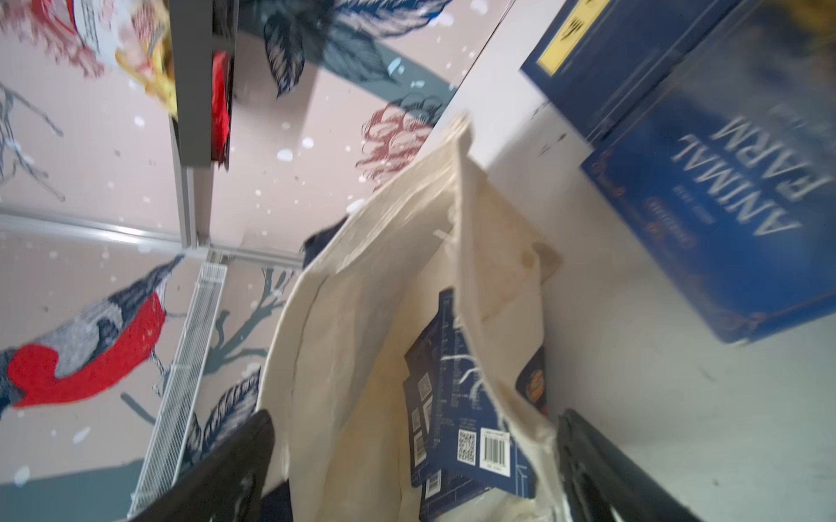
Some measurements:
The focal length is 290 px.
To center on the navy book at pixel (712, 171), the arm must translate right.
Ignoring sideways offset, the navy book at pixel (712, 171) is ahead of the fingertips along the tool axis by 11.0 centimetres.
